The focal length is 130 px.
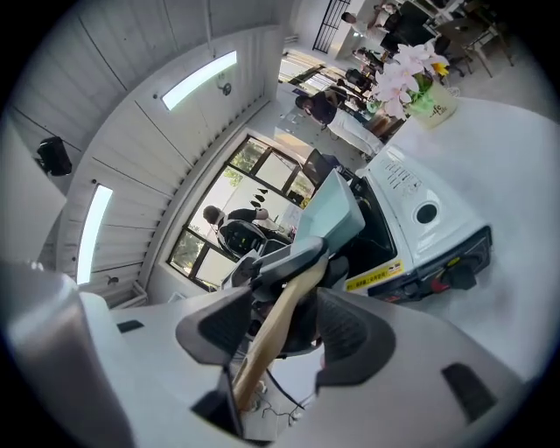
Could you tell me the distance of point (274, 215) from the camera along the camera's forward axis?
288.7cm

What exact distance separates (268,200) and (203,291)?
2.43 m

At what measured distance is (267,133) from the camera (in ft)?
8.84

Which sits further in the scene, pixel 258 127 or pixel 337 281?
pixel 258 127

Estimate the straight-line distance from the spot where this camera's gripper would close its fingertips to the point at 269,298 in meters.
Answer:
0.07

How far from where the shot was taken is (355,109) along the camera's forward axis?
3.25 meters

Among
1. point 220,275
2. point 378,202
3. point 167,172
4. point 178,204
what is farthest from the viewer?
point 220,275

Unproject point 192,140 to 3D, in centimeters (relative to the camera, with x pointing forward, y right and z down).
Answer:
(185.2, -163.4, -150.3)

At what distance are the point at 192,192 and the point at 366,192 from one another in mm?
2994

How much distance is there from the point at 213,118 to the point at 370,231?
10.161 feet

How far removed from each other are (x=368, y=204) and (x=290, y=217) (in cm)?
206.8

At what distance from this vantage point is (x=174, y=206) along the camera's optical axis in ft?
7.16

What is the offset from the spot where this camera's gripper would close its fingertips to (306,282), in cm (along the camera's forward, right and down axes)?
(2.8, 3.2, 0.9)

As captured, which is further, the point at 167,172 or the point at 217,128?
the point at 217,128

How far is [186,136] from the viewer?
5.525 feet

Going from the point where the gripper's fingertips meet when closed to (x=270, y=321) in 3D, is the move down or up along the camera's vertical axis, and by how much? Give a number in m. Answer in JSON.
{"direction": "down", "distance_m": 0.037}

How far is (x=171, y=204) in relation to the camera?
2174 millimetres

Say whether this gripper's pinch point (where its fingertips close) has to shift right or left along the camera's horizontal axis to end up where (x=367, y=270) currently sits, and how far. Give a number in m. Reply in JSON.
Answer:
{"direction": "right", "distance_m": 0.114}

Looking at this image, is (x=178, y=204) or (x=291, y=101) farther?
(x=291, y=101)

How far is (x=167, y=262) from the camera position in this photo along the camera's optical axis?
236.2 centimetres

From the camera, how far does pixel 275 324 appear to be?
103mm

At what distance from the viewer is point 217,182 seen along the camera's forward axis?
277.4 cm

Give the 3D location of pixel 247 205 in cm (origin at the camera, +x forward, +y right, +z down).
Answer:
(282.7, -79.5, -41.9)

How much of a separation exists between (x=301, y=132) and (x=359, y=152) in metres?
1.35

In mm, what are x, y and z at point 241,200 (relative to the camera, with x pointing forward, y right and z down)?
(2821, -936, -519)

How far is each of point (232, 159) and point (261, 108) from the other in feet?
5.17

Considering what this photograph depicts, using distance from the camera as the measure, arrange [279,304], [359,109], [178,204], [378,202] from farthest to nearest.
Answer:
[359,109] > [178,204] > [378,202] > [279,304]
